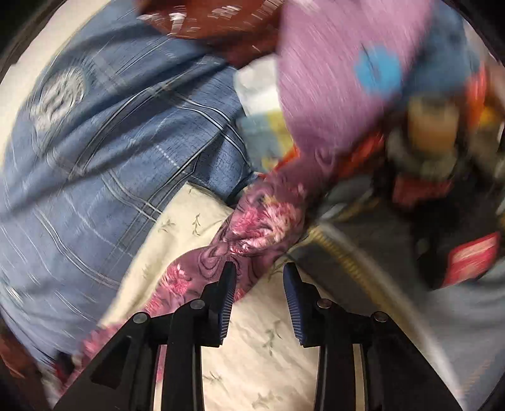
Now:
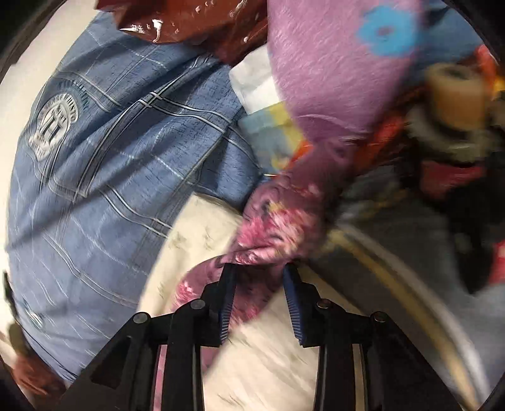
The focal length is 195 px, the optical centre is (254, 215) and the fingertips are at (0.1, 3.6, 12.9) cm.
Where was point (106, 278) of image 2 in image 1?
[92, 257]
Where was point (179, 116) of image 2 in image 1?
[182, 109]
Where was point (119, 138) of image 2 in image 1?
[123, 121]
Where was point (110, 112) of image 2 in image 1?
[117, 95]
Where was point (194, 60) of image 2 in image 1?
[202, 57]
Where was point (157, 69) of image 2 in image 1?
[168, 60]
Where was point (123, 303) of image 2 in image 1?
[106, 283]
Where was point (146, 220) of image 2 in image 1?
[138, 203]
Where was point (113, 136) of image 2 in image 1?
[117, 119]
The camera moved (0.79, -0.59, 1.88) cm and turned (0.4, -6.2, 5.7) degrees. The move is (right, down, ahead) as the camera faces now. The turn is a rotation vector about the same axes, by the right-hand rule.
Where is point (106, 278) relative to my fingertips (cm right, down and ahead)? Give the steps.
Same point in image 1: (92, 257)
Lens distortion: too large to triangulate
Depth: about 21.0 cm
Right of the camera: about -21.6 cm
Down from the camera: about 9.1 cm
Offset = (right, down, depth) - fingertips = (-21.6, 9.1, 21.0) - (0.1, 3.6, 12.9) = (-21.7, 5.5, 8.1) cm
Is that point where the fingertips would close? no
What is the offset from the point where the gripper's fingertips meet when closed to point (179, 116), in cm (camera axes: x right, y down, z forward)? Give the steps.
Same point in image 1: (182, 109)
Lens distortion: too large to triangulate
Depth: about 18.2 cm
Right of the camera: about -8.2 cm
Down from the camera: about -10.8 cm
Offset = (right, down, depth) - fingertips = (-8.2, -10.8, 18.2) - (0.1, 3.6, 12.9) = (-8.3, -14.4, 5.3) cm
Is that point where the fingertips would close? no
